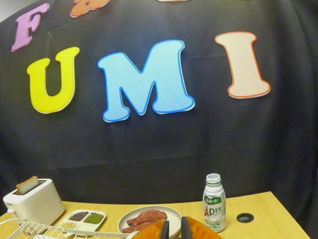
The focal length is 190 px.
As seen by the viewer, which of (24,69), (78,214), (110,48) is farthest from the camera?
(24,69)

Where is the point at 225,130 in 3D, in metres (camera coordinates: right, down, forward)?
(0.233, 0.039, 0.652)

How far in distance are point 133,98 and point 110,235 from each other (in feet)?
1.706

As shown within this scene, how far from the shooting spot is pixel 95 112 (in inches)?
28.72

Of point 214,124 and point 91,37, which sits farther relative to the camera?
point 91,37

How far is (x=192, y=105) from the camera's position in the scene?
0.665m

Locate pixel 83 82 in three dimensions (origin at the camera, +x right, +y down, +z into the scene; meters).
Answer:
(-0.305, -0.179, 0.735)

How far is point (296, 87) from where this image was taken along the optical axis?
607 millimetres

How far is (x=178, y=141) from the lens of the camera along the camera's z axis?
2.230 ft

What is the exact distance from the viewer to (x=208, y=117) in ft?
2.164

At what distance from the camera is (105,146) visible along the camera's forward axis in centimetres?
72.8

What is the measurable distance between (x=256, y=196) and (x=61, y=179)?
84.2 centimetres

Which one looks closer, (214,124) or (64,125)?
(214,124)

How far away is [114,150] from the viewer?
0.722 m

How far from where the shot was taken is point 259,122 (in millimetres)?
634

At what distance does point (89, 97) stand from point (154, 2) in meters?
0.534

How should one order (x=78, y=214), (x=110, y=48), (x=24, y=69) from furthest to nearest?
(x=24, y=69) → (x=110, y=48) → (x=78, y=214)

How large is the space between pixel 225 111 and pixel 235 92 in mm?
86

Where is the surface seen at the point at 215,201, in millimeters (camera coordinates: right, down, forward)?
(137, 227, 415)

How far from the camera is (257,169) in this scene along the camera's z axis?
25.19 inches

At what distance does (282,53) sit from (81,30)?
2.787 ft

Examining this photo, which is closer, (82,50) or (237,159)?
(237,159)

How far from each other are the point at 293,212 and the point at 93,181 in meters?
0.931
